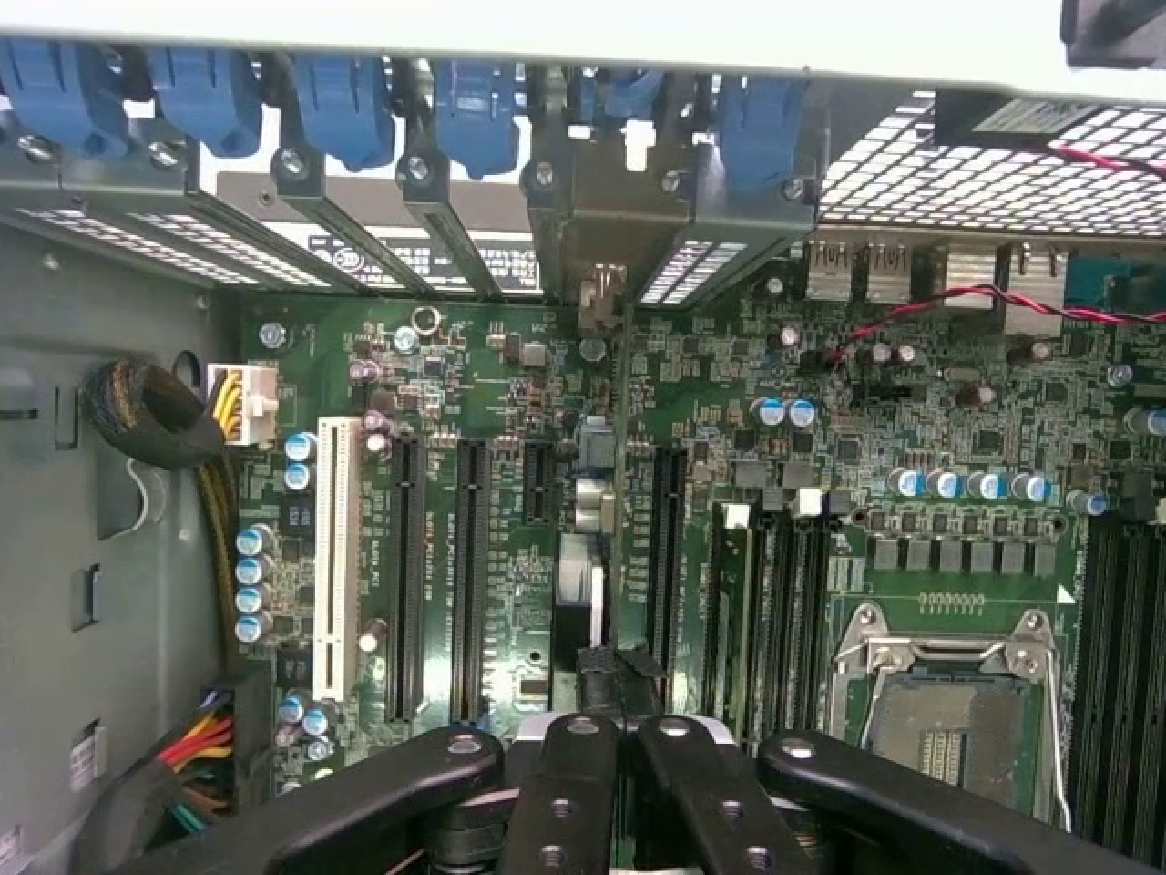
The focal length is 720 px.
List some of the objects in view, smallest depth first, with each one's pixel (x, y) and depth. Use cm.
- blue plastic clip: [68, 93]; 10.1 cm
- blue plastic clip: [343, 101]; 10.2 cm
- blue plastic clip: [210, 95]; 10.2 cm
- blue plastic clip: [758, 121]; 10.3 cm
- blue plastic clip: [476, 128]; 10.5 cm
- blue plastic clip: [633, 95]; 10.7 cm
- white power connector: [255, 407]; 20.6 cm
- white expansion slot: [334, 658]; 21.6 cm
- blue silver capacitor: [301, 447]; 22.0 cm
- blue silver capacitor: [252, 598]; 22.0 cm
- blue silver capacitor: [250, 571]; 22.0 cm
- blue silver capacitor: [254, 540]; 22.0 cm
- blue silver capacitor: [299, 476]; 22.0 cm
- black expansion slot: [540, 507]; 22.4 cm
- blue silver capacitor: [800, 414]; 22.5 cm
- black memory slot: [472, 493]; 22.5 cm
- black expansion slot: [669, 480]; 22.6 cm
- black expansion slot: [407, 549]; 22.6 cm
- green motherboard: [879, 542]; 22.9 cm
- black expansion slot: [1115, 761]; 23.5 cm

